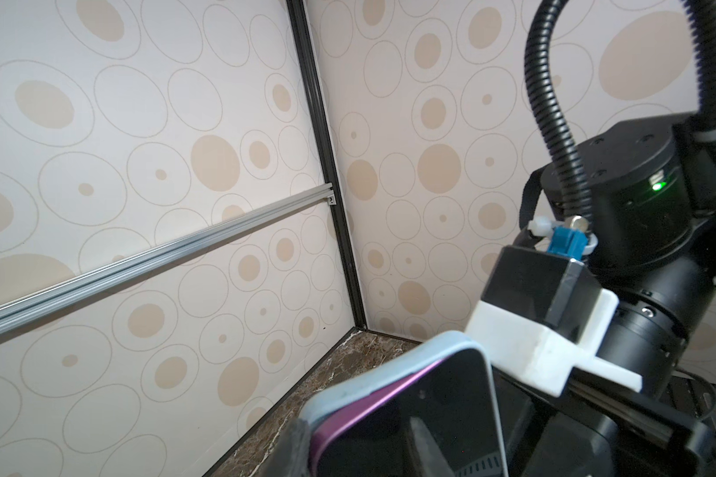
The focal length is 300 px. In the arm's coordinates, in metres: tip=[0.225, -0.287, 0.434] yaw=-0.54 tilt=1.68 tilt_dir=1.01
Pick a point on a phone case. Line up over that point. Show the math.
Phone case: at (371, 381)
Where the gripper would land: (352, 436)
Error right in the picture ~ 0.009 m
Error up in the picture ~ 0.006 m
Picture right, in the arm's axes = (cos(yaw), sin(yaw)) = (cos(-0.54), sin(-0.54)) = (0.858, -0.514)
Picture up, in the arm's axes = (-sin(yaw), cos(yaw)) = (0.514, 0.858)
Move = error right * picture right + error up * picture up = 0.009 * (0.858, -0.514) + 0.006 * (0.514, 0.858) = (0.011, 0.001) m
Target = tip + move = (0.225, -0.287) + (0.011, 0.001) = (0.236, -0.286) m
Length of the move = sqrt(0.011**2 + 0.001**2) = 0.011 m
Lined up before the move (within 0.02 m)? 0.011 < 0.02, so yes
